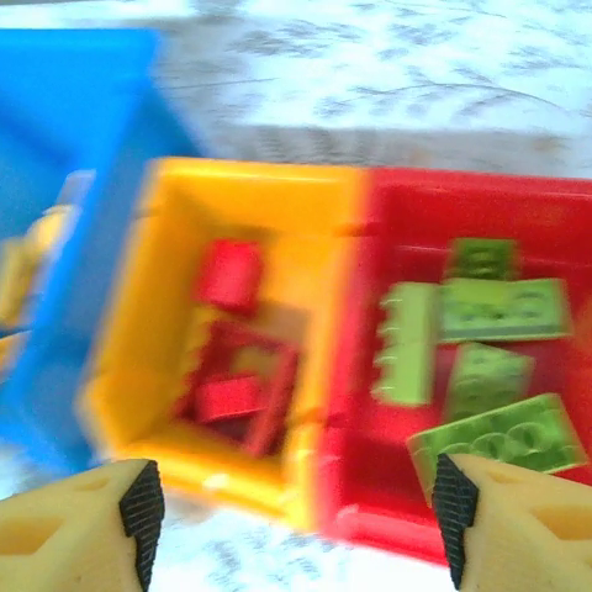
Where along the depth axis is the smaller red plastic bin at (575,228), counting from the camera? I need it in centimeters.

23.0 centimeters, roughly.

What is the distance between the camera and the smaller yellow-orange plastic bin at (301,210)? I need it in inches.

That's 10.8 inches.

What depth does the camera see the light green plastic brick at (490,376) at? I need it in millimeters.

Approximately 246 millimeters.

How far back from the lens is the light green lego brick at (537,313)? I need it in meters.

That's 0.250 meters.

